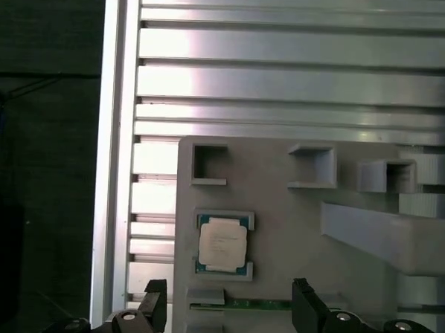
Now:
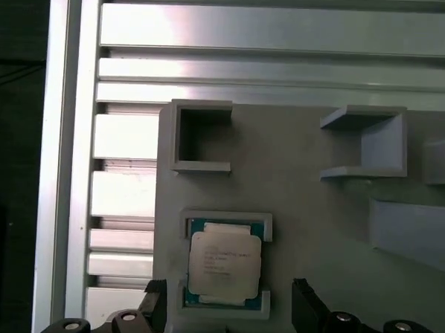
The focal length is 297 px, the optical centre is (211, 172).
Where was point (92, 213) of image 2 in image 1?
[132, 211]
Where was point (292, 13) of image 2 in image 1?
[269, 73]
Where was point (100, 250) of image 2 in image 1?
[137, 236]
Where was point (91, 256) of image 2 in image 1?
[131, 240]
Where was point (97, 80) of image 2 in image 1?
[134, 120]
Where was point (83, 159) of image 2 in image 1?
[125, 175]
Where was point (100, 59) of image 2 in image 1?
[137, 105]
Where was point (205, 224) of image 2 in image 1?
[210, 218]
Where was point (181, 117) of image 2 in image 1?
[195, 150]
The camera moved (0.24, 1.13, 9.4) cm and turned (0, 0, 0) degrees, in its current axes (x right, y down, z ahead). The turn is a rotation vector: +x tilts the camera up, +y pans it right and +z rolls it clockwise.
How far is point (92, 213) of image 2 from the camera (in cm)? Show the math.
Same point in image 1: (132, 211)
Lens distortion: small
Corrected for the turn = (132, 211) rotated by (0, 0, 0) degrees = (132, 211)
Disparity in x = 132 - 92 = 40 px
Pixels from centre = 132 - 211 = -79 px
Depth = (focal length × move right - pixels from centre × move ahead) / disparity = (297 × 0.24 - (-79) × 9.4) / 40 = (71.28 - (-742.6)) / 40 = 813.88 / 40 = 20.3 cm
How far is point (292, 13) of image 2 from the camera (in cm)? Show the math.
Same point in image 1: (269, 73)
Lens distortion: small
Corrected for the turn = (269, 73) rotated by (0, 0, 0) degrees = (269, 73)
Disparity in y = 73 - 13 = 60 px
Pixels from centre = 73 - 172 = -99 px
Depth = (focal length × move down - pixels from centre × move ahead) / disparity = (297 × 1.13 - (-99) × 9.4) / 60 = (335.61 - (-930.6)) / 60 = 1266.21 / 60 = 21.1 cm
